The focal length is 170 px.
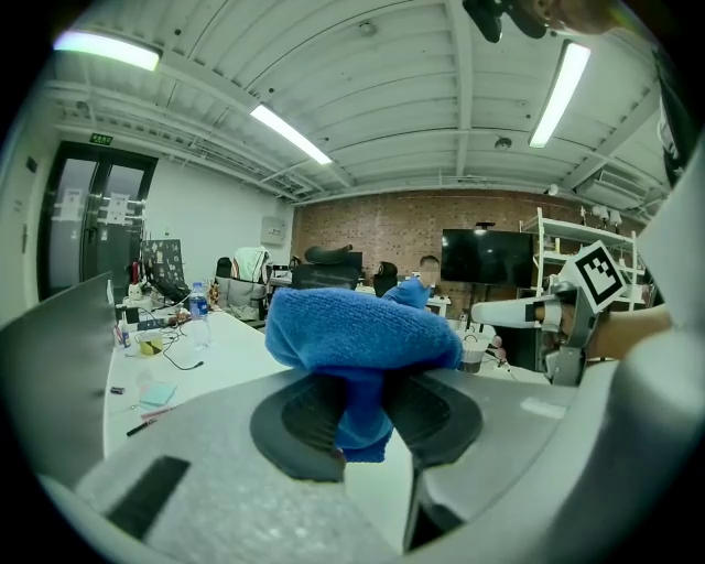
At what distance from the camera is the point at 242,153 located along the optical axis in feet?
6.08

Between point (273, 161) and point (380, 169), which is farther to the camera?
point (380, 169)

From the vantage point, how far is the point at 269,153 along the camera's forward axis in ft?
6.89

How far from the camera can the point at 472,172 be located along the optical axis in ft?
7.41

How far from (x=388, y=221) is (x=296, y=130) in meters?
2.02

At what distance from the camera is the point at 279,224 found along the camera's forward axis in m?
3.58

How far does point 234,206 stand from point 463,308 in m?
4.34

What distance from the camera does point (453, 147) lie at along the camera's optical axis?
180.8 centimetres

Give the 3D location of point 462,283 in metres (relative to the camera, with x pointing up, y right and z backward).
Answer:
(-0.063, 1.604, -2.314)

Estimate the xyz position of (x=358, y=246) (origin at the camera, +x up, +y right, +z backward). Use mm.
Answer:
(637, 31, -3143)

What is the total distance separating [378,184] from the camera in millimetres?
2856

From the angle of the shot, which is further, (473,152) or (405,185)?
(405,185)

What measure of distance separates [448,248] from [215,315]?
8.431ft

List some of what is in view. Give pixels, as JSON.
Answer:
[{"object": "cloth", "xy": [364, 336]}]

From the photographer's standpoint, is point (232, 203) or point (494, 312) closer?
point (494, 312)

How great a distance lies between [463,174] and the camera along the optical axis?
2.26 meters

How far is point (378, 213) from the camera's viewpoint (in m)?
2.98

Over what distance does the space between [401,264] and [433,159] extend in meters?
1.83
